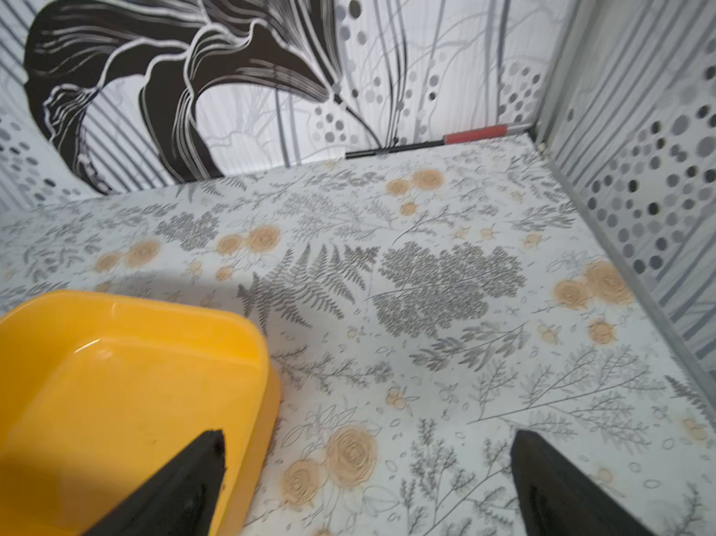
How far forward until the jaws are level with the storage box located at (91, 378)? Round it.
15 cm from the fingertips.

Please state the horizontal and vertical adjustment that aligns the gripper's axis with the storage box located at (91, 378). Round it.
It's 26 cm to the left and 12 cm down in the gripper's frame.

